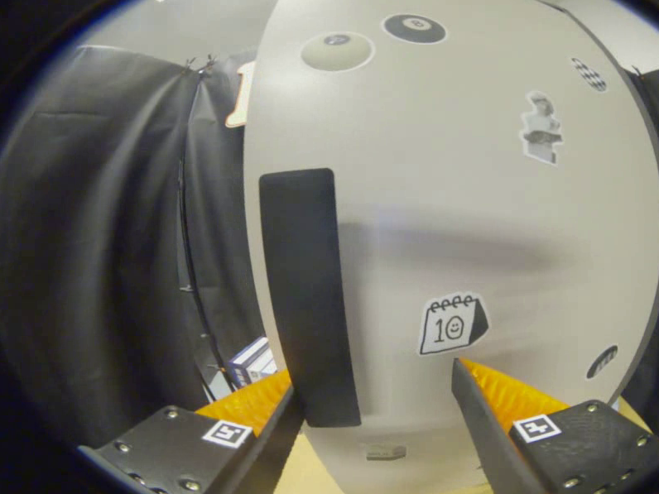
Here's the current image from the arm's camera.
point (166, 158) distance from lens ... 717 mm.
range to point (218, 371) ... 891 mm.
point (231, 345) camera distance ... 854 mm.
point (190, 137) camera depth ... 800 mm.
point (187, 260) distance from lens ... 814 mm.
